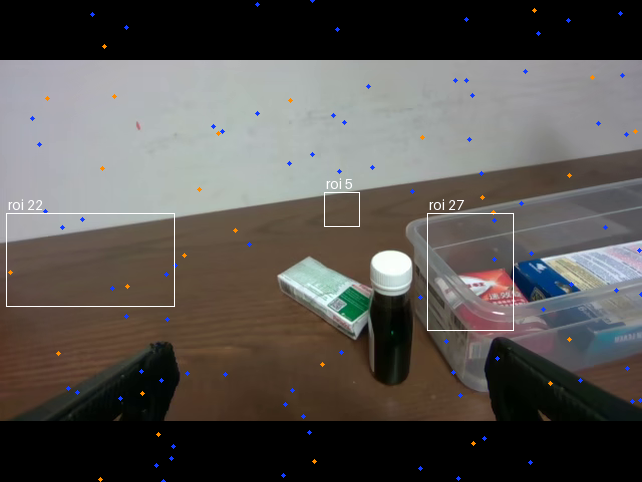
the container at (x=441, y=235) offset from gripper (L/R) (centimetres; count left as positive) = -11.5
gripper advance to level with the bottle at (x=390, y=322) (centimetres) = 11.8
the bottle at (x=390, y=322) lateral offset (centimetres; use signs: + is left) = -4.9
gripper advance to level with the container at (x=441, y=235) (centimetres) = 21.7
